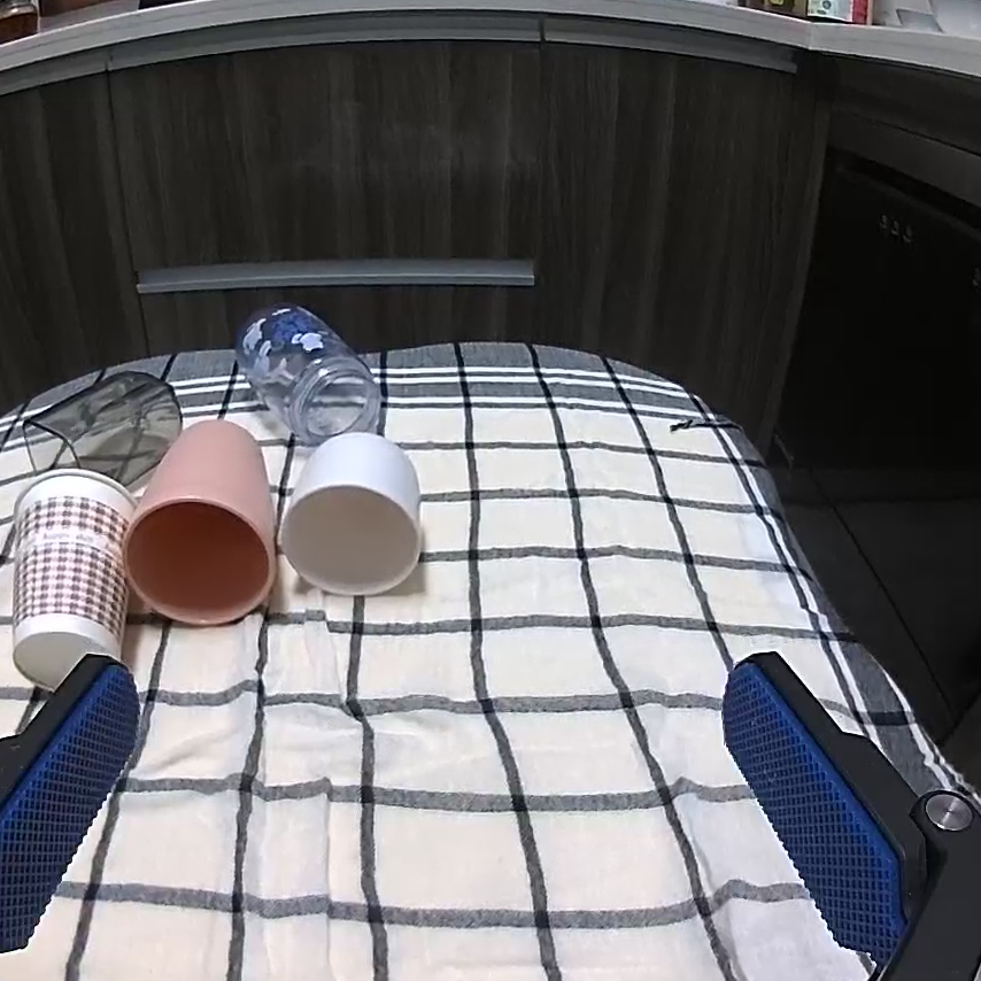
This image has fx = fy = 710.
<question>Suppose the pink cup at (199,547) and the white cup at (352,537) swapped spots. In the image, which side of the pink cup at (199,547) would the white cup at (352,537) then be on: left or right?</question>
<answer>left</answer>
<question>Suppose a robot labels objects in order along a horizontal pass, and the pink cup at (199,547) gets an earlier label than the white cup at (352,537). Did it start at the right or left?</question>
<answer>left</answer>
